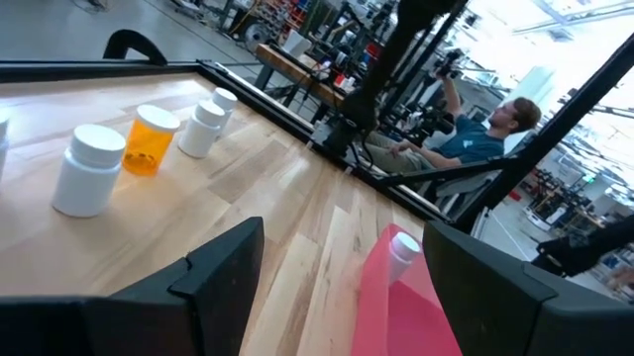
Depth-wise, along the approach, the white cap located at (157, 118) lies in front of the fingers by 23.9cm.
From the current fingertip position, the smooth white bottle located at (406, 248) is reached by moving 10.1cm to the right, 16.7cm down and 25.9cm forward.
To be in line with the white cap located at (157, 118), the fingertips should slide 18.1cm to the left.
